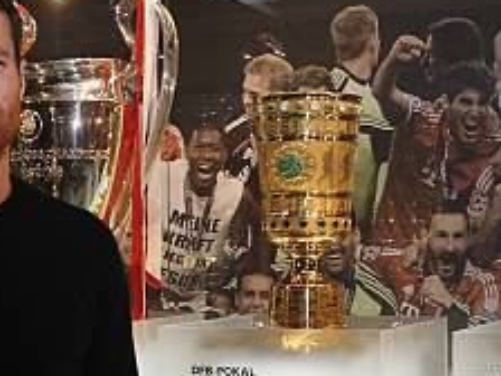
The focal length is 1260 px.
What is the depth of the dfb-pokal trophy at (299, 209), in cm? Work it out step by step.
Endpoints: (305, 90), (305, 328)
True size ≈ 36.0 cm
Apparent size = 328 - 90 = 238 px
Distance = focal length · true size / apparent size = 1260 · 36.0 / 238 = 190.6 cm
